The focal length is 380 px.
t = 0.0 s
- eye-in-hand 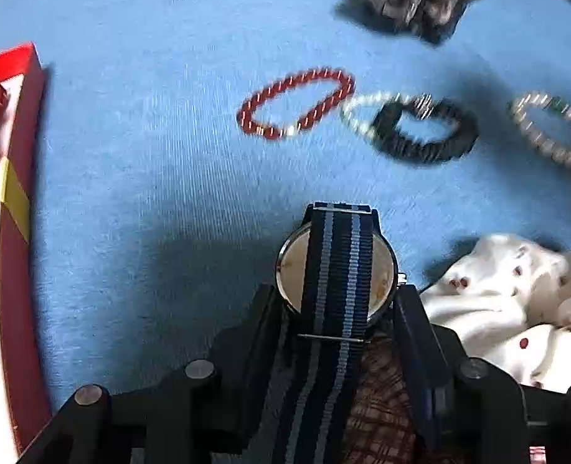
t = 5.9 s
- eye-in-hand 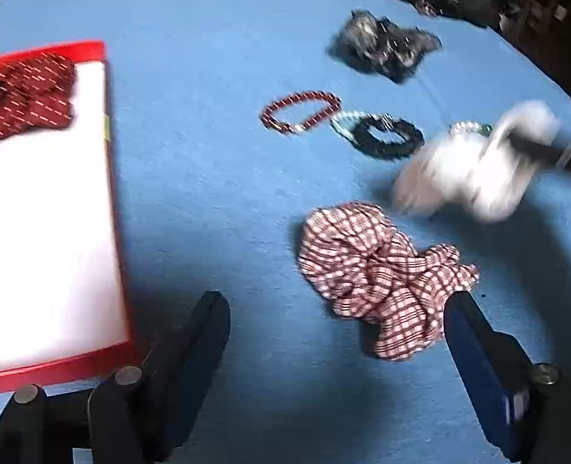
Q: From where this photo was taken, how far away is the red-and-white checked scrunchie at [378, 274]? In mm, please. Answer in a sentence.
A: The distance from the camera to the red-and-white checked scrunchie at [378, 274] is 178 mm.
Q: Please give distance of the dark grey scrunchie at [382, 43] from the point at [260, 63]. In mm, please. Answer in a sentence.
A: Measured in 3D, the distance from the dark grey scrunchie at [382, 43] to the point at [260, 63] is 120 mm.
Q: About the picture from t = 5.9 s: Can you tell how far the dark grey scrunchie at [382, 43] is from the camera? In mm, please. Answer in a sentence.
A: Looking through the camera, the dark grey scrunchie at [382, 43] is about 331 mm away.
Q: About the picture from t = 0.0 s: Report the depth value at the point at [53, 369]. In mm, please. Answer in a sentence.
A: The distance between the camera and the point at [53, 369] comes out to 121 mm.
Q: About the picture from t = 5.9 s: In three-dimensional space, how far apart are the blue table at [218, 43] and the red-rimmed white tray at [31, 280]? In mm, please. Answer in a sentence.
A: The distance separating the blue table at [218, 43] and the red-rimmed white tray at [31, 280] is roughly 286 mm.
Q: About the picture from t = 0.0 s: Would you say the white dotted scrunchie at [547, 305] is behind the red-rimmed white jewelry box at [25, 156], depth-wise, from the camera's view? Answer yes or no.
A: No.
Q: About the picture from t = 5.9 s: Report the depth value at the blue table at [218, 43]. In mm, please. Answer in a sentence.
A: Along the camera's viewing axis, the blue table at [218, 43] is 348 mm out.
